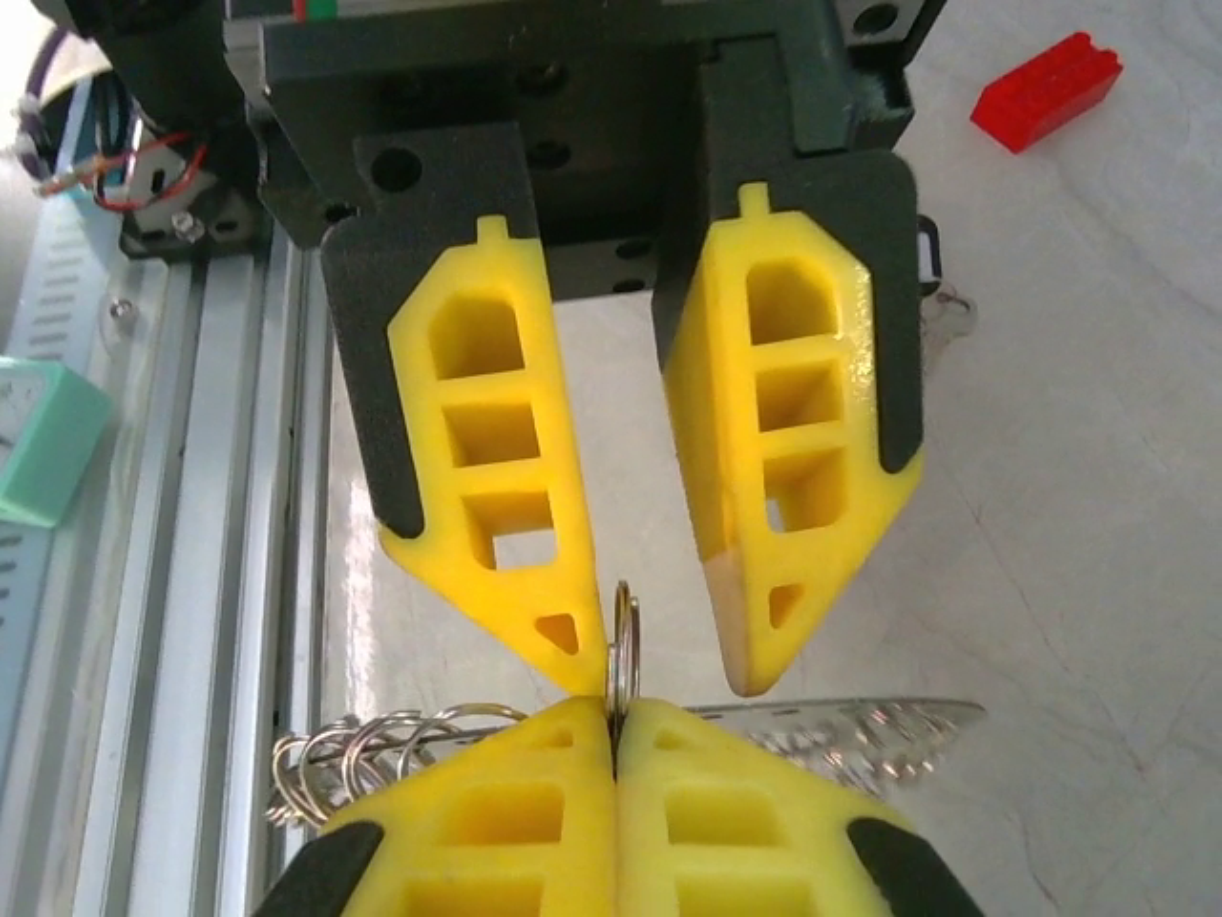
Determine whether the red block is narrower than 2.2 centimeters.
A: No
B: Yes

A

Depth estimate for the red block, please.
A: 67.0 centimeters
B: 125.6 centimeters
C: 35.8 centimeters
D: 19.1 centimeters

C

